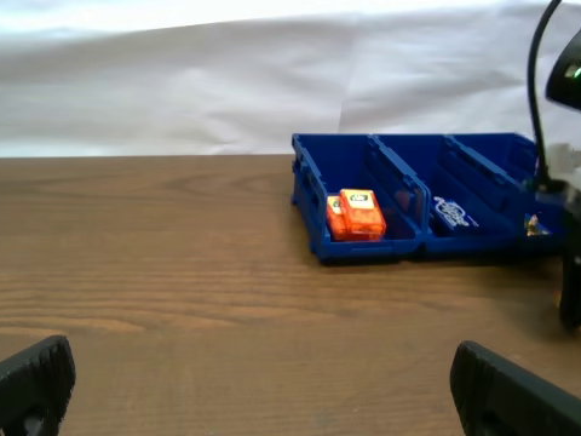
gripper opening for the orange box near (363, 217):
0.037 m
more remote of the plain white sheet near (16, 78) and the orange box near (363, 217):
the plain white sheet
